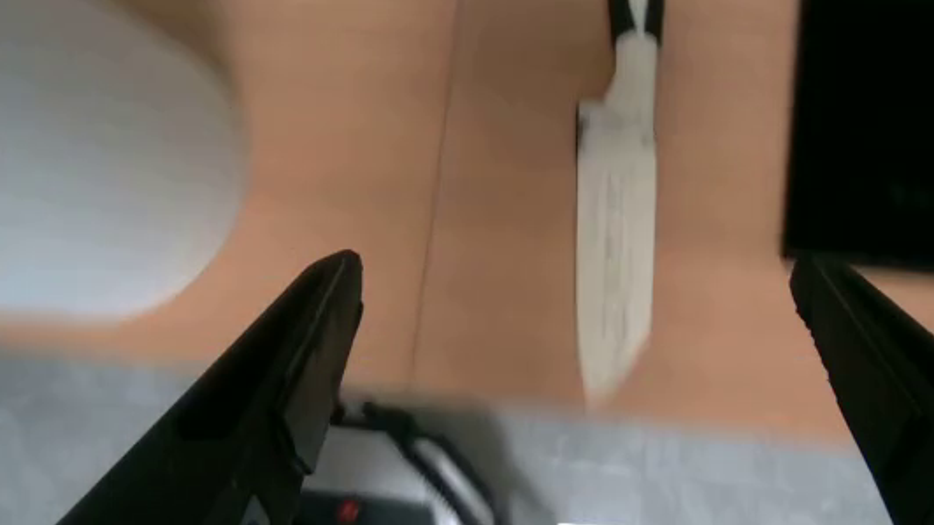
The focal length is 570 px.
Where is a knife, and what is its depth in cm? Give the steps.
Pixel: (617, 158)
Edges: (578, 183), (655, 186)
Size in pixels = sqrt((655 - 578)^2 + (186 - 183)^2) = 77 px
Actual size ≈ 4.3 cm
Distance from the camera = focal length * actual size / size in pixels = 570 * 4.3 / 77 = 31.8 cm
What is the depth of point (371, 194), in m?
0.335
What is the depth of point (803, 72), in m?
0.332
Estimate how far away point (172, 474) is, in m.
0.077
